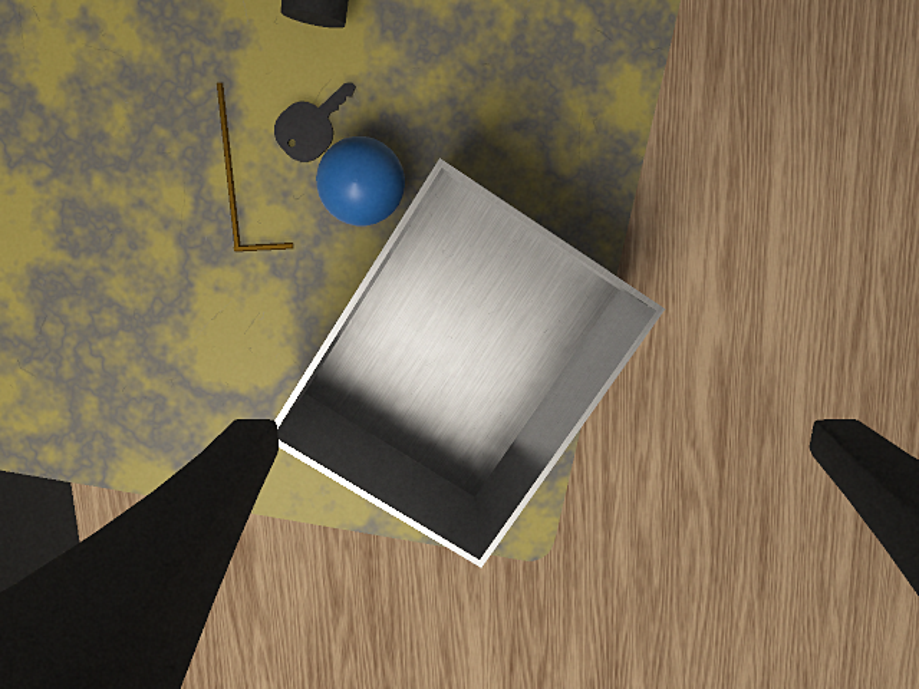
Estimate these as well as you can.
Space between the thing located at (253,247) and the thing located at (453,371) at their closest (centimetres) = 4.2cm
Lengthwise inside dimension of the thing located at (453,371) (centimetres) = 13.9cm
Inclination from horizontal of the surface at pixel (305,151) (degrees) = 0 deg
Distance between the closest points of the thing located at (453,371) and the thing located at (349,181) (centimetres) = 0.7cm
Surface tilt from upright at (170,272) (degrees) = 90 deg
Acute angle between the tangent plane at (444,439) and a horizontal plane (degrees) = 0 deg
